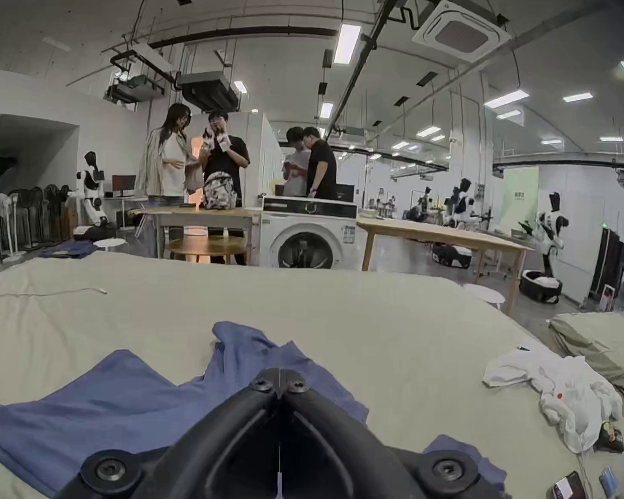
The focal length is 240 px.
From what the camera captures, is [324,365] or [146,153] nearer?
[324,365]

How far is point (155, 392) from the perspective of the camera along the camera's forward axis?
270 millimetres

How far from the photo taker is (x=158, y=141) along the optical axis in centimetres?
168.5

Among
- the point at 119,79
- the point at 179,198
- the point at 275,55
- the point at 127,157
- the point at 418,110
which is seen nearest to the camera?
the point at 179,198

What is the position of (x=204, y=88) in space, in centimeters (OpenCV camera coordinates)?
(-223.7, -363.0, 429.3)

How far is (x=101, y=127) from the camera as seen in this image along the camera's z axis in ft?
11.429

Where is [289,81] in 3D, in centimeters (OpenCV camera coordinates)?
(-60.2, -604.2, 742.4)

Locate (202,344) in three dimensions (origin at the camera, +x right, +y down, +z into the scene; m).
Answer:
(-0.212, 0.188, 0.421)

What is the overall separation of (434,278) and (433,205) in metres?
6.134

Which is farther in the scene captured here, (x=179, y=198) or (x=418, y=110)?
(x=418, y=110)

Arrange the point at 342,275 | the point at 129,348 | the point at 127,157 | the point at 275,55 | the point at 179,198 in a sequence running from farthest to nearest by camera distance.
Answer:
the point at 275,55, the point at 127,157, the point at 179,198, the point at 342,275, the point at 129,348

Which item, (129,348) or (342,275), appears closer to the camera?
(129,348)

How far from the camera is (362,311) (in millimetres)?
656

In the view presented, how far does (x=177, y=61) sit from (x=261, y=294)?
6.737 m

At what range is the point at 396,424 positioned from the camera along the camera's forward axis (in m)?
0.288

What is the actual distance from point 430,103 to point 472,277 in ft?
19.426

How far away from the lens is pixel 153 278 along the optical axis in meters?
0.691

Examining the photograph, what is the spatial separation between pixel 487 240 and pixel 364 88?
835.0 centimetres

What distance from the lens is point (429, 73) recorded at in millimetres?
5778

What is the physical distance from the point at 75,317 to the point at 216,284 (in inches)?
17.35

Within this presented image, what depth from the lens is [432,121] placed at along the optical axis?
665.0cm

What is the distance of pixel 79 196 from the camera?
2442 millimetres

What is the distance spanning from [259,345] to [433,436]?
331mm
